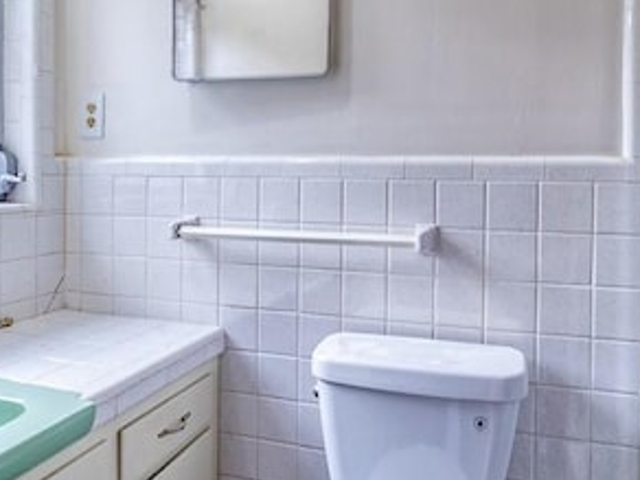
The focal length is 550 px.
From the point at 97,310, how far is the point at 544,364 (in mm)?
1218

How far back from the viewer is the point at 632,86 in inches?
44.3

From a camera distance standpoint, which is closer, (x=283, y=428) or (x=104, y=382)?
(x=104, y=382)

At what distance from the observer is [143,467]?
124cm

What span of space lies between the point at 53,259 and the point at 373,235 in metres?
0.96

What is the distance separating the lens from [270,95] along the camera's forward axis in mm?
1425

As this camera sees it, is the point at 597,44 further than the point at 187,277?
No

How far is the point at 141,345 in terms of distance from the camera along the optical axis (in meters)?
1.35

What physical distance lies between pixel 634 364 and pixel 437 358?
1.47ft

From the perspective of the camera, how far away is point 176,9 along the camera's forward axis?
1.47 m

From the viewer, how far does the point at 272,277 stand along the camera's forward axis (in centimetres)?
145

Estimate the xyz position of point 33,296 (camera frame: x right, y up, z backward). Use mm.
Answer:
(-785, -146, -1596)

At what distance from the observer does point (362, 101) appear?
53.1 inches

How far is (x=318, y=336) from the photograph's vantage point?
4.65 ft

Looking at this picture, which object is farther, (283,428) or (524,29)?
(283,428)

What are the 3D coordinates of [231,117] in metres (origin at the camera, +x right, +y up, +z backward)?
(-0.23, 0.34, -1.47)

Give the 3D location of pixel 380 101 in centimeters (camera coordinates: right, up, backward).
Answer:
(16, 35, -133)

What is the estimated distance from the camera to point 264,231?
1398mm

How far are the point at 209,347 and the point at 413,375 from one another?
567mm

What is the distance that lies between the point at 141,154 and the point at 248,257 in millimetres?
447

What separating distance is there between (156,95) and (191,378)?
77 cm
